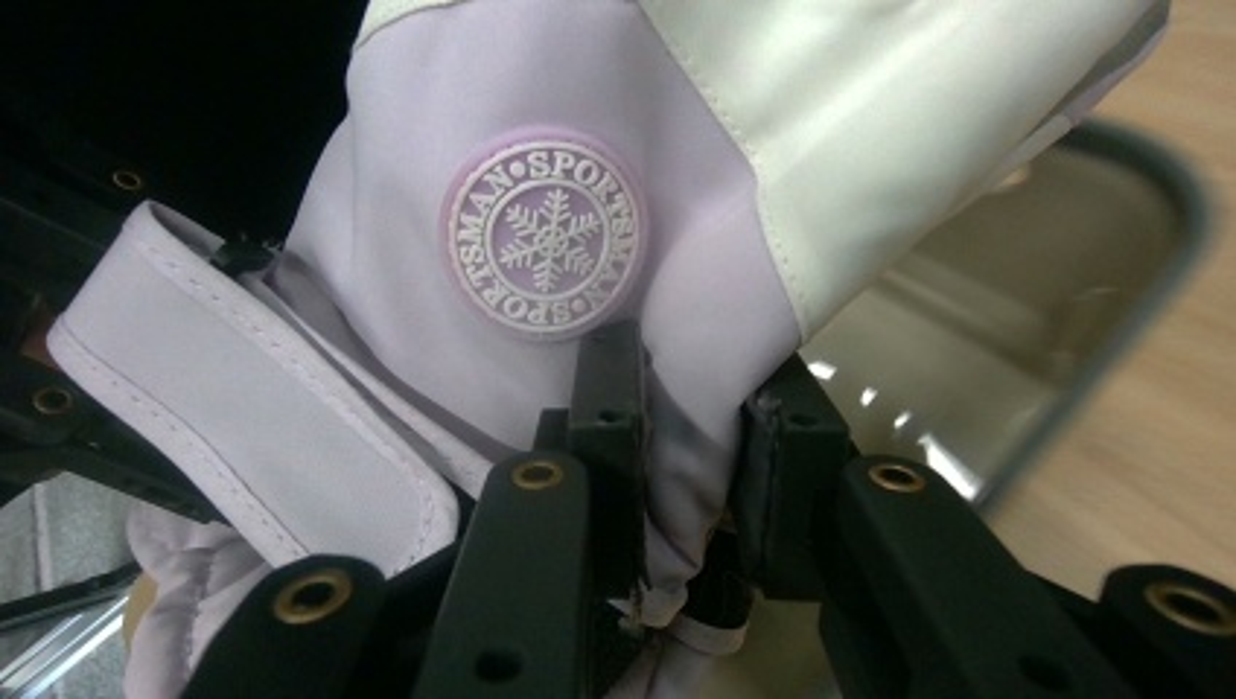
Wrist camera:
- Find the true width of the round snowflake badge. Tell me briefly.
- Somewhere near 2.7 cm.
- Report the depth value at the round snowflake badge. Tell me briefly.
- Estimated at 8.9 cm.
